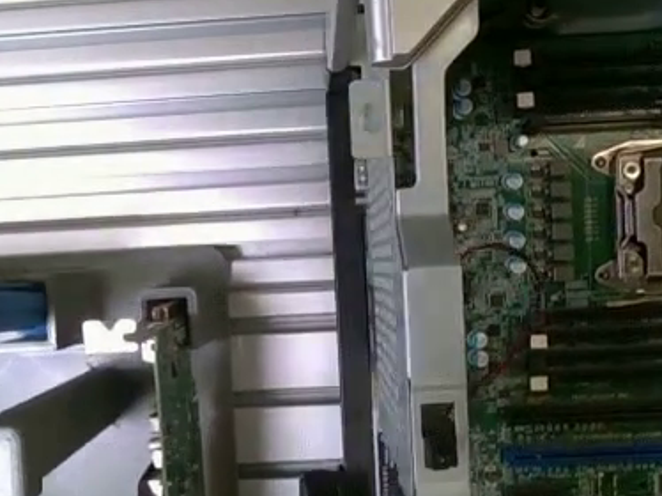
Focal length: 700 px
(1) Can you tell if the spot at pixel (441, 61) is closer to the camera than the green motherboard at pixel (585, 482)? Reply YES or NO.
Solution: YES.
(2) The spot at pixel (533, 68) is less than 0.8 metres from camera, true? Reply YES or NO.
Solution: YES.
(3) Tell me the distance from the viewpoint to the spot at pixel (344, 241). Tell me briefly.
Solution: Maybe 0.357 metres.
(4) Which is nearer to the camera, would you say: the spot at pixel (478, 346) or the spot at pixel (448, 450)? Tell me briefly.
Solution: Going with the spot at pixel (448, 450).
